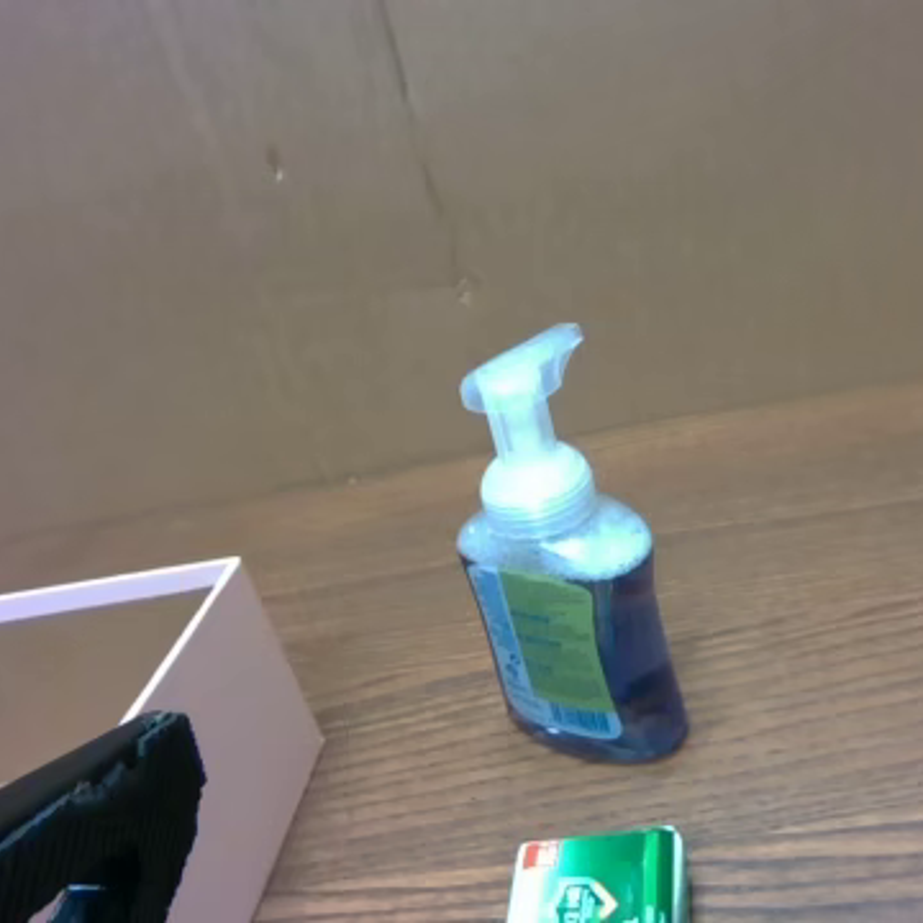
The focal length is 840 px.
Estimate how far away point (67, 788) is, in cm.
7.4
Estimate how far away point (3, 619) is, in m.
0.357
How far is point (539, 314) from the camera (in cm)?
59.5
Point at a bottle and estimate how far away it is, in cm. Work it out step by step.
Pixel: (552, 542)
Endpoints: (469, 584), (648, 529)
Apparent size = √((648 − 469)² + (584 − 529)²) = 187 px
True size ≈ 7.4 cm
Depth = focal length × true size / apparent size = 840 × 7.4 / 187 = 33.2 cm
